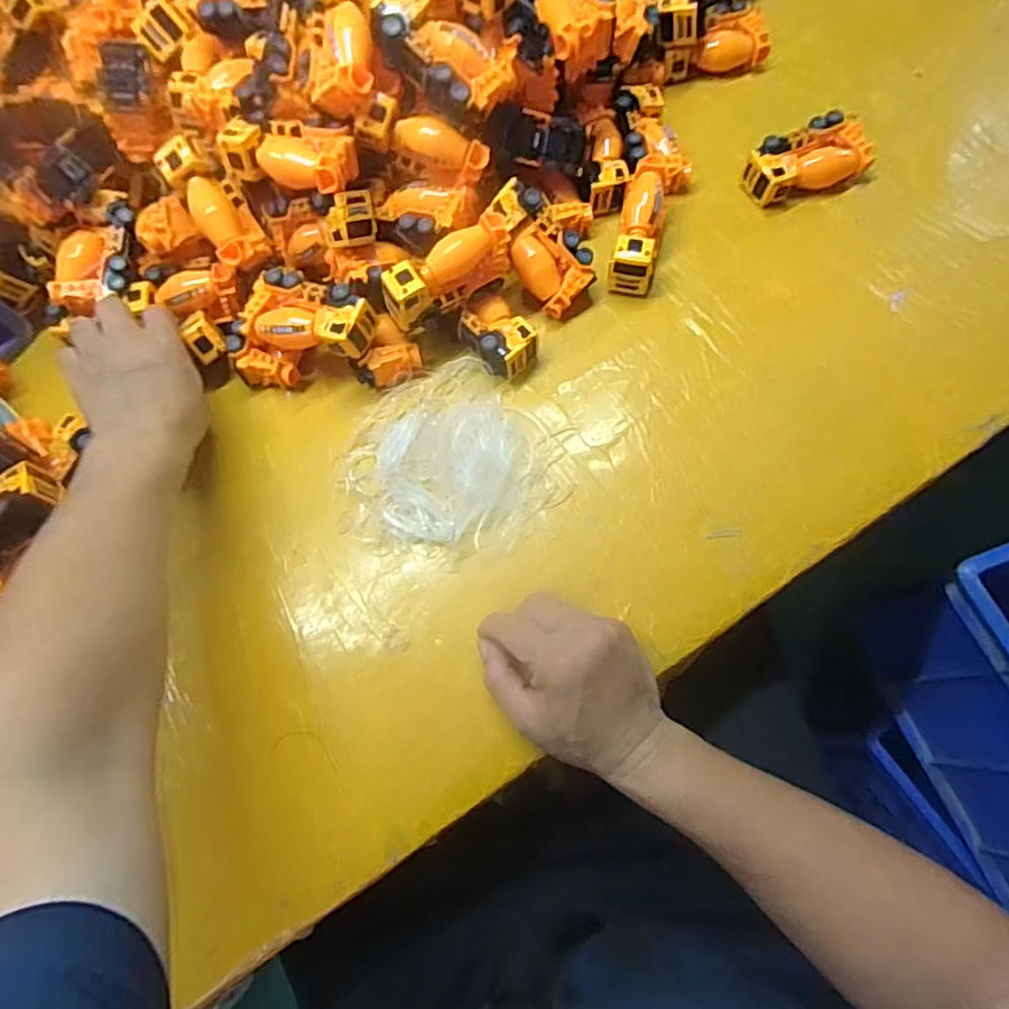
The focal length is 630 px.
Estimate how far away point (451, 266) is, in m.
0.48
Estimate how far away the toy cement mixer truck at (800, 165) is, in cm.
55.5
